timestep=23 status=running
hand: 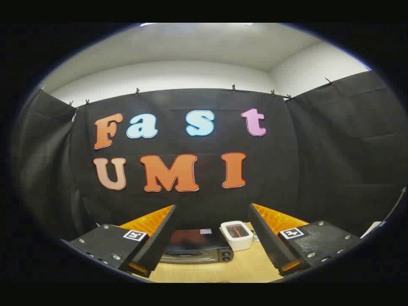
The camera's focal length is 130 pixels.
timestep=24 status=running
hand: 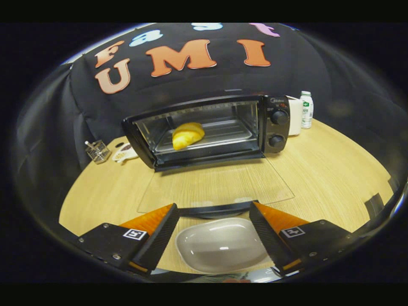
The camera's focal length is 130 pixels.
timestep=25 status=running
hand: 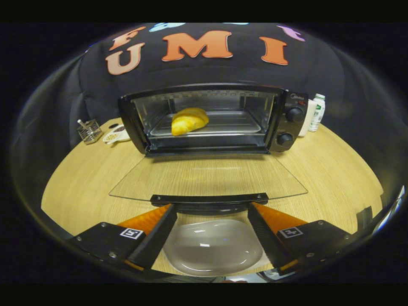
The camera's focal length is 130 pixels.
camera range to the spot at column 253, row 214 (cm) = 12.6
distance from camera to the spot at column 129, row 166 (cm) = 30.7
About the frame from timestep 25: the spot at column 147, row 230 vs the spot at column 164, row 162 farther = spot at column 164, row 162
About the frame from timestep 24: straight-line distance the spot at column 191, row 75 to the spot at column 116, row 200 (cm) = 85.6
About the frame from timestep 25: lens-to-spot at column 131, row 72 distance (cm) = 63.7
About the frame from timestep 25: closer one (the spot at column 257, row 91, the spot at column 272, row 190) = spot at column 257, row 91
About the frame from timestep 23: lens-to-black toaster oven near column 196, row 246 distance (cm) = 45.3
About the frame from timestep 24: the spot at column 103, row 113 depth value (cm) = 78.6
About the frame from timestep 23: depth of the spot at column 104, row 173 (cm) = 85.4
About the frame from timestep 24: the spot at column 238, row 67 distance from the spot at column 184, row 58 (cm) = 39.0
